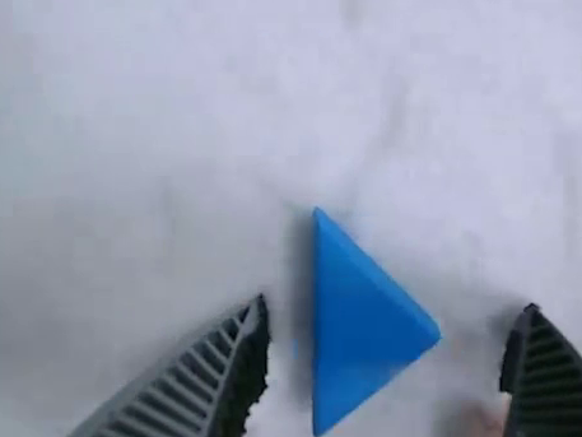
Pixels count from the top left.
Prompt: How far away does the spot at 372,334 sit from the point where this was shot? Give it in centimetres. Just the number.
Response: 11.0

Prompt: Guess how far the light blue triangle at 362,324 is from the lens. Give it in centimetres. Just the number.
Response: 10.9

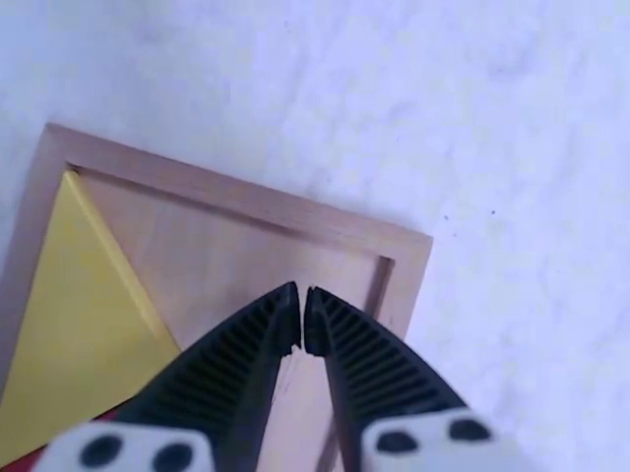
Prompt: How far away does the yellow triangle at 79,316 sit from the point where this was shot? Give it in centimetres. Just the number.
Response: 13.8

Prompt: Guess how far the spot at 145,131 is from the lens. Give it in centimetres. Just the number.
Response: 13.9

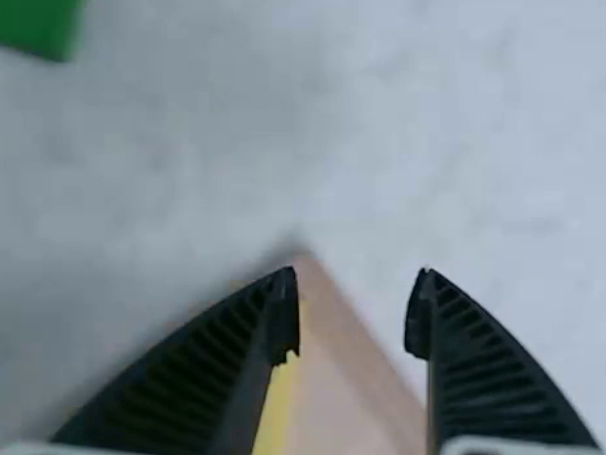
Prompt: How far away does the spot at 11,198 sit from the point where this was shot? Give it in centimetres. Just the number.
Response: 18.1

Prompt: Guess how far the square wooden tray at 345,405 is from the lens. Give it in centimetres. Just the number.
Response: 18.9

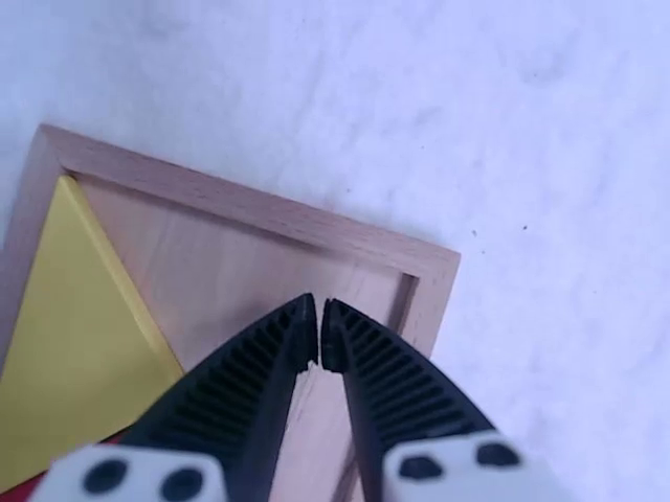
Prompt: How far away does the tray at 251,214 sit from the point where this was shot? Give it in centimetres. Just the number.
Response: 13.7

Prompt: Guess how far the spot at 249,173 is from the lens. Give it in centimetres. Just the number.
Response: 13.9

